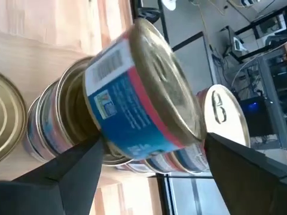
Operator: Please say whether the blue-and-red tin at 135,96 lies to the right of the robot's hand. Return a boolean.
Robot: False
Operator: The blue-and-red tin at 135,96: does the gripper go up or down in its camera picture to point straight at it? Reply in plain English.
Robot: Move up in the image.
